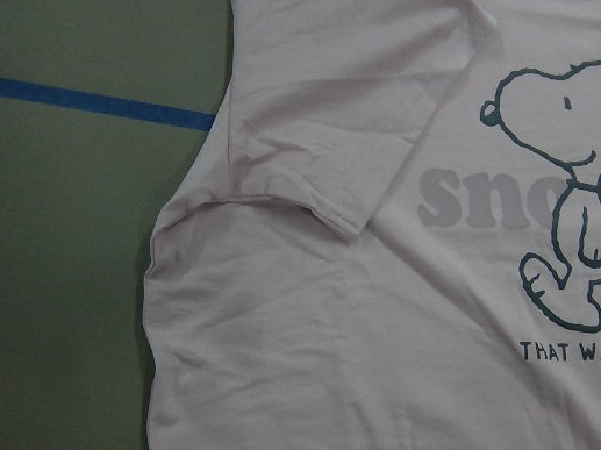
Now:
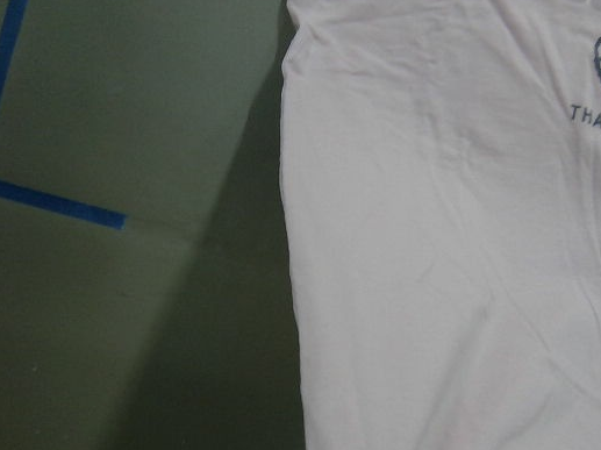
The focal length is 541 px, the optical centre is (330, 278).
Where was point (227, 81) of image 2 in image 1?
out of view
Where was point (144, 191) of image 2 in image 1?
out of view
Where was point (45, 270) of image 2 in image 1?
out of view
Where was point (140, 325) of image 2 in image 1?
out of view
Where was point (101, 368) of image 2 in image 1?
out of view
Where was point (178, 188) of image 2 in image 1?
out of view
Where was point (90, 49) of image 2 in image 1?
out of view
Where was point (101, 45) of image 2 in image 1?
out of view
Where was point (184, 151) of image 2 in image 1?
out of view
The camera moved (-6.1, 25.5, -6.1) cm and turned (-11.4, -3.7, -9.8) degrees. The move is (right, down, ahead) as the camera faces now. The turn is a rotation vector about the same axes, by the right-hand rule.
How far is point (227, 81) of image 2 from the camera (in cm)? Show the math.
Match in image 1: out of view, so can't triangulate
Estimated depth ≈ 33.7 cm
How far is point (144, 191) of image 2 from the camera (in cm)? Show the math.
Match in image 1: out of view, so can't triangulate
Estimated depth ≈ 33.4 cm
